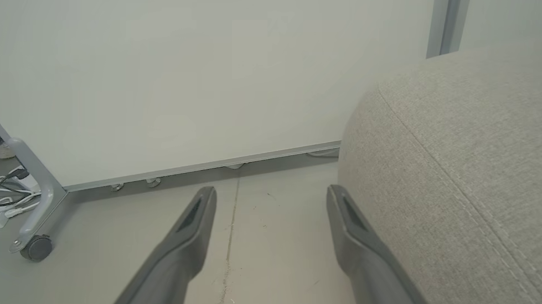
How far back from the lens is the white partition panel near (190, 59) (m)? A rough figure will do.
Somewhere near 0.53 m.

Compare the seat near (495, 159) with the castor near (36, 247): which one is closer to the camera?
That would be the seat.

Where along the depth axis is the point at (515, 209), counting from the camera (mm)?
Maybe 137 mm.

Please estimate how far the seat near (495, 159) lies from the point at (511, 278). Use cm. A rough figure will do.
Just about 7 cm.

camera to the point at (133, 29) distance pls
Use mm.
Estimated at 485 mm.

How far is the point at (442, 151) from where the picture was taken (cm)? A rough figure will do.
I'd say 19 cm.

